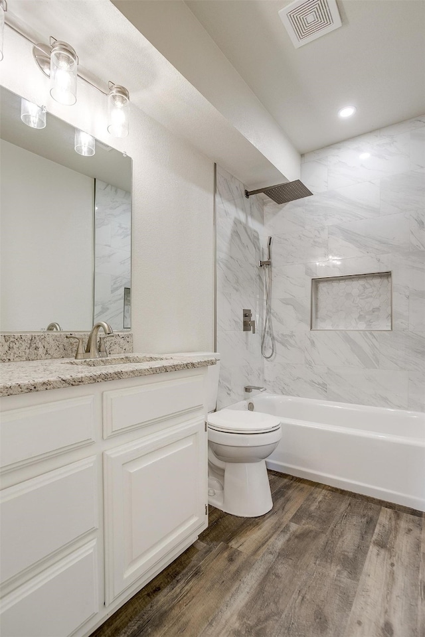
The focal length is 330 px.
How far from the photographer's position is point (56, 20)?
1.40 m

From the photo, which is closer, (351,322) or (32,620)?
(32,620)

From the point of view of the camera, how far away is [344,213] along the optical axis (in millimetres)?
2793

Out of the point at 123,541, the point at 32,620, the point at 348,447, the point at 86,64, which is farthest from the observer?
the point at 348,447

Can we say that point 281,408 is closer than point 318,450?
No

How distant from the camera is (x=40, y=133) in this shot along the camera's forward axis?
58.2 inches

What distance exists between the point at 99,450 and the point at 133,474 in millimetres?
184

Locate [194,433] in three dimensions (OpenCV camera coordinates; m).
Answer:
(-0.08, 0.51, 1.48)

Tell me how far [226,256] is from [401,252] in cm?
134

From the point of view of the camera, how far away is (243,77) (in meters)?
2.10

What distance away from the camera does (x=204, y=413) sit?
1.57 metres

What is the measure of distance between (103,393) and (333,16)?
2094mm

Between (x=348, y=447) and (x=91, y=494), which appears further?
(x=348, y=447)

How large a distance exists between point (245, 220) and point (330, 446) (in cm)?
193

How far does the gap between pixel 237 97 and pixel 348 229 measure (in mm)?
1365

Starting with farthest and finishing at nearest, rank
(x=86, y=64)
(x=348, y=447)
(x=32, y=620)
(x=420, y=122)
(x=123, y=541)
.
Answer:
(x=420, y=122) > (x=348, y=447) > (x=86, y=64) > (x=123, y=541) > (x=32, y=620)

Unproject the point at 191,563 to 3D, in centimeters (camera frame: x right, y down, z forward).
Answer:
(-9, 106, 144)

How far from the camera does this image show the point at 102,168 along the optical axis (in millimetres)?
1744

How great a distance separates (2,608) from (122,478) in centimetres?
41

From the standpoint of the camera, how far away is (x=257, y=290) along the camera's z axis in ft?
10.2

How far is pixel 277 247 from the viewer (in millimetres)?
3160

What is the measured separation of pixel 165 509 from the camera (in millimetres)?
1303

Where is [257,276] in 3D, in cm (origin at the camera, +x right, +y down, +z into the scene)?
(42, -40, 311)
